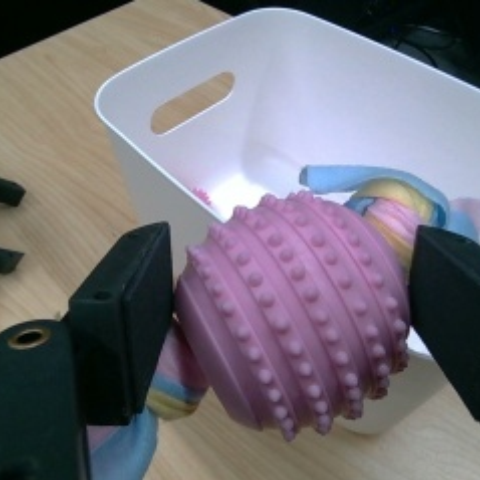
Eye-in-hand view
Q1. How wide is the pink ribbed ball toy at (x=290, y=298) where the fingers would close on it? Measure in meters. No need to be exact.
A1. Edge to edge, the pink ribbed ball toy at (x=290, y=298) spans 0.05 m.

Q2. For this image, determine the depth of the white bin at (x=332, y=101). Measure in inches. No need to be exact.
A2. The white bin at (x=332, y=101) is at a depth of 14 in.

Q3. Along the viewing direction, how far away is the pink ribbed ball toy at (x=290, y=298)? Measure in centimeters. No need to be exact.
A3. The range from the camera to the pink ribbed ball toy at (x=290, y=298) is 9 cm.

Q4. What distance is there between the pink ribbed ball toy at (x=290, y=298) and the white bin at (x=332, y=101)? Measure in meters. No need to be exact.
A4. The 3D distance between the pink ribbed ball toy at (x=290, y=298) and the white bin at (x=332, y=101) comes to 0.30 m.

